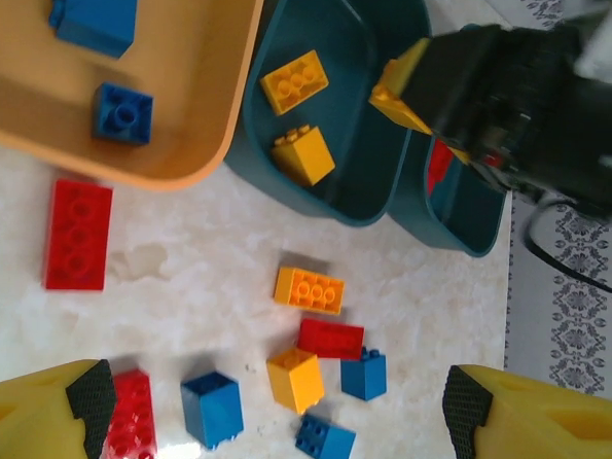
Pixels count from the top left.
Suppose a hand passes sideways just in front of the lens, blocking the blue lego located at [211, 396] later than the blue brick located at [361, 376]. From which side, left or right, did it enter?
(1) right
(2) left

1

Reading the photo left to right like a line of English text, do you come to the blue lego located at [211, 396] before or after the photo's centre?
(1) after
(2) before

2

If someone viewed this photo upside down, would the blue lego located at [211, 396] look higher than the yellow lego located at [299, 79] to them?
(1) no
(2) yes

2

